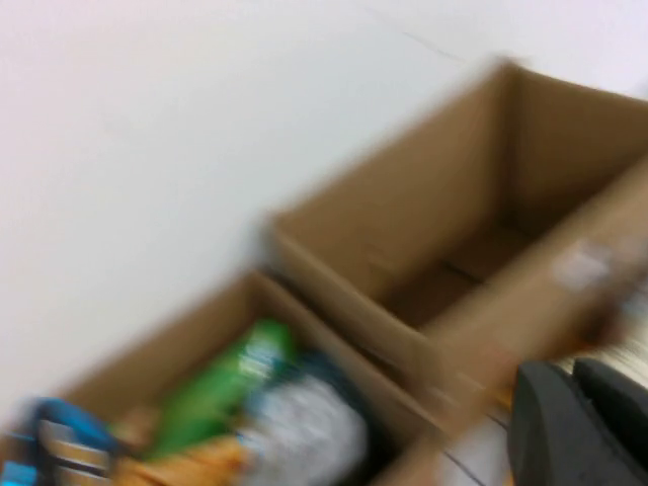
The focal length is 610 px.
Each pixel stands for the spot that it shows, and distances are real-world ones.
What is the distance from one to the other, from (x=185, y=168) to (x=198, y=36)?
8.9 centimetres

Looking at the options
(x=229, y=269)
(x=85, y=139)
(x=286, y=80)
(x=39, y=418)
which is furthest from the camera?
(x=229, y=269)

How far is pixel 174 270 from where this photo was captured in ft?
1.528

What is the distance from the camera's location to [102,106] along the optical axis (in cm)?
37.2

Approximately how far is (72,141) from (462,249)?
1.348 feet

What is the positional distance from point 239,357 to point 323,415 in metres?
0.088

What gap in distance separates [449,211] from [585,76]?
26.9 centimetres

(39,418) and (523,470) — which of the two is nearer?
(523,470)

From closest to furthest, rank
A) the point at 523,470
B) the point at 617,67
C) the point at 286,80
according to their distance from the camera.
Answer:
the point at 523,470 < the point at 286,80 < the point at 617,67

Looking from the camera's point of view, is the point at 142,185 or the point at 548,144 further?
the point at 548,144

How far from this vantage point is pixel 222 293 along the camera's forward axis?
0.474 m

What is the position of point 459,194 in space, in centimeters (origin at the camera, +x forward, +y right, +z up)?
(59.8, 13.6, 5.5)

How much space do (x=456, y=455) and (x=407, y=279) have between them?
0.181 metres

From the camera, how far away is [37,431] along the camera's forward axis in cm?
31.8

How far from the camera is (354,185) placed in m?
0.500

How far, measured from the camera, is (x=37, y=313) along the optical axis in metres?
0.414

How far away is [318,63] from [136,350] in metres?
0.251

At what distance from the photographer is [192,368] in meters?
0.485

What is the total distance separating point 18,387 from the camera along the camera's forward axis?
433 mm

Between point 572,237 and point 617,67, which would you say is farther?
point 617,67

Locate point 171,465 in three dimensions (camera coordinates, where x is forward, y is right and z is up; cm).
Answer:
(31.1, -7.5, -10.8)

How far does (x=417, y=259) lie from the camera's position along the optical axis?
1.997 ft

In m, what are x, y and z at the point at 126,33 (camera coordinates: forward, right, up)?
(0.359, -0.113, 0.127)
